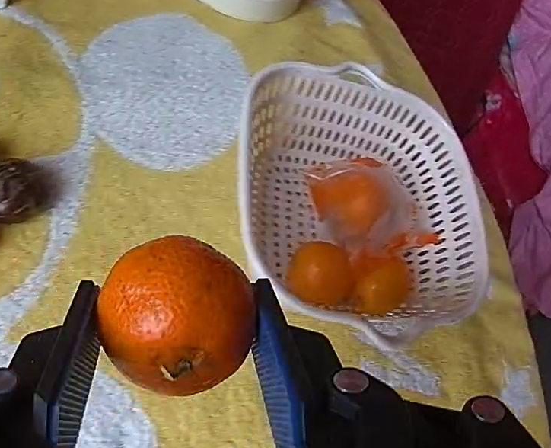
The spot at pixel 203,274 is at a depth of 4 inches.
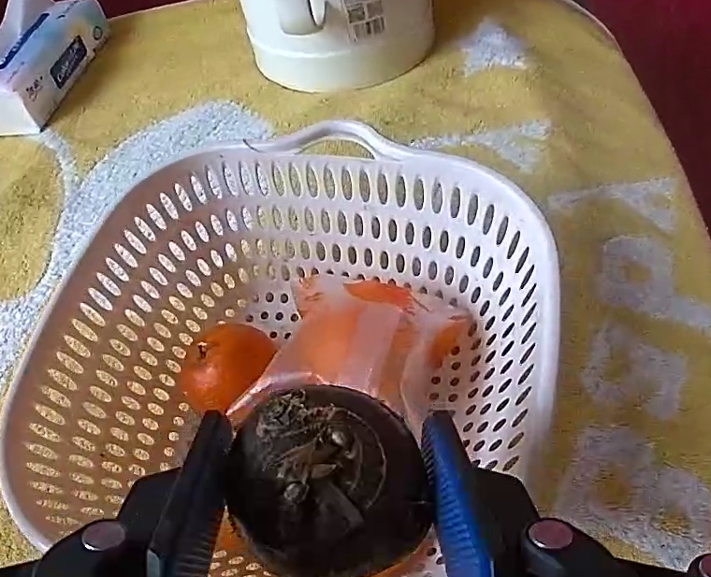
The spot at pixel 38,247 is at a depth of 12 inches.
